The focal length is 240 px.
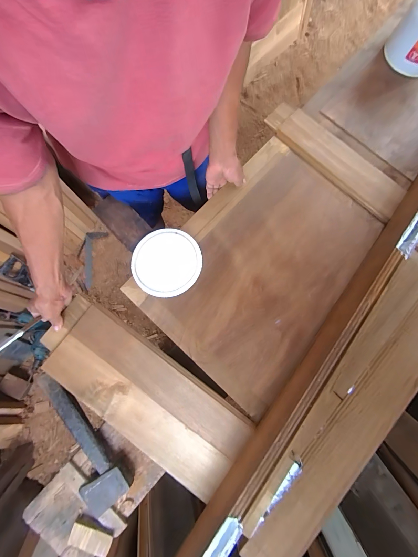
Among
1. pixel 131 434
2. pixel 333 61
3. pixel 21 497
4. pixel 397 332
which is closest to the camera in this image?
pixel 131 434

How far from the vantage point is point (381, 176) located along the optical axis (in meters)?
0.67

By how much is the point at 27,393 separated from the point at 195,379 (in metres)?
0.95

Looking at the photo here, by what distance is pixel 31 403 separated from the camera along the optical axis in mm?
1071

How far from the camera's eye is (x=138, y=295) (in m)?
0.60

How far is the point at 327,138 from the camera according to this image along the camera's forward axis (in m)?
0.68

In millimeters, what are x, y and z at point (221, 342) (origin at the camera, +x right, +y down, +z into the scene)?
(31, 153, 588)

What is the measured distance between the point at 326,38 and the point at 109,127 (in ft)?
6.76

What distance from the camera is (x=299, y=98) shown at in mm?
1491

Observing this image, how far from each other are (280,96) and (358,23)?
77.1 cm

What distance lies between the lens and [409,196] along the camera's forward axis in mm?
621

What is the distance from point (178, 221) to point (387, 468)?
1.24 meters

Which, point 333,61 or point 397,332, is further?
point 333,61

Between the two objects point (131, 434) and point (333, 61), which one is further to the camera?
point (333, 61)

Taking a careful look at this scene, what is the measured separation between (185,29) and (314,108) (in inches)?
26.12

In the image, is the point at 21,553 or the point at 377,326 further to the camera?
the point at 21,553

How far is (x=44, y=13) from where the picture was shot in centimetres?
16.4

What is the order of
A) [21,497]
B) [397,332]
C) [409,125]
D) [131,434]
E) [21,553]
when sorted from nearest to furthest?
[131,434], [397,332], [409,125], [21,553], [21,497]

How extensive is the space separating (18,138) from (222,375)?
550 millimetres

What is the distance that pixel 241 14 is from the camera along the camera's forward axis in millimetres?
220

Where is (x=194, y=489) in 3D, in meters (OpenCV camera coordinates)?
(-0.031, 0.454, 0.525)

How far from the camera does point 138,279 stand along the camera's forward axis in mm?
603

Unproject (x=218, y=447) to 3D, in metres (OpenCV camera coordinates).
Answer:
(0.022, 0.373, 0.540)
